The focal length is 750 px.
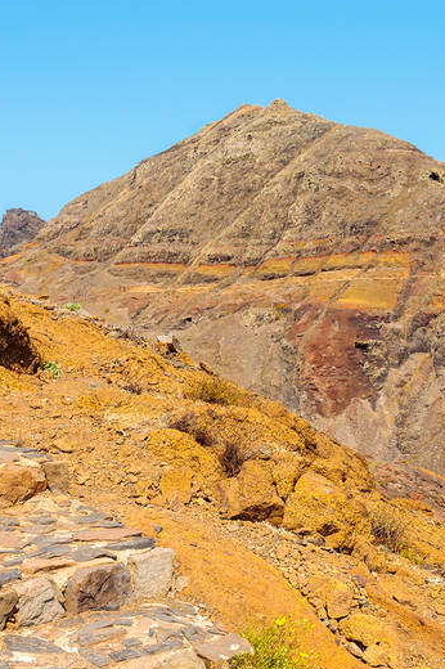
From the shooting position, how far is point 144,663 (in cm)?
366

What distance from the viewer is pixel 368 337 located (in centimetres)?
3556

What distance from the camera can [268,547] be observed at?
6099 mm

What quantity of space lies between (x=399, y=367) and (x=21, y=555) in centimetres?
3167

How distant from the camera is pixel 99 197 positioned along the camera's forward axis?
199 feet

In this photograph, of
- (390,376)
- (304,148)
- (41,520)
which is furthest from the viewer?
(304,148)

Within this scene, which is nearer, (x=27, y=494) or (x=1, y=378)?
(x=27, y=494)

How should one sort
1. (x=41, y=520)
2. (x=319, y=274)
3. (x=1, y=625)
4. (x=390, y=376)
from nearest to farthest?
1. (x=1, y=625)
2. (x=41, y=520)
3. (x=390, y=376)
4. (x=319, y=274)

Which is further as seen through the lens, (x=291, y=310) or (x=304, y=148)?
(x=304, y=148)

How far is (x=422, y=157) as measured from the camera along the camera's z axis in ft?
154

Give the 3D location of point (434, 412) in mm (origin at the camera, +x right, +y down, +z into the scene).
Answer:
(8932, 3379, 32425)

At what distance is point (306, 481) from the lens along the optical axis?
7.49 m

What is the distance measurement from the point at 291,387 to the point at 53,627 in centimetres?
3058

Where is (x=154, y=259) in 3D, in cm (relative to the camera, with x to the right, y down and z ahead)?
(-419, -449, 4661)

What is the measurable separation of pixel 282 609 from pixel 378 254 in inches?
1447

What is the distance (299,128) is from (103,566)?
52.3 m

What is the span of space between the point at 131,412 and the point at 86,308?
109 feet

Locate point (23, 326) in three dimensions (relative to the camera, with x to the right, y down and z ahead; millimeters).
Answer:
(-2472, -103, 9221)

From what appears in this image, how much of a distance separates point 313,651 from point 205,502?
1960 millimetres

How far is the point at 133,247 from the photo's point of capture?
158 feet

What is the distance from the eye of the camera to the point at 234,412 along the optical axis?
8.80 m

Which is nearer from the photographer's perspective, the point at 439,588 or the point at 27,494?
the point at 27,494

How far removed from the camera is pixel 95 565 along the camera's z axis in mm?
4355
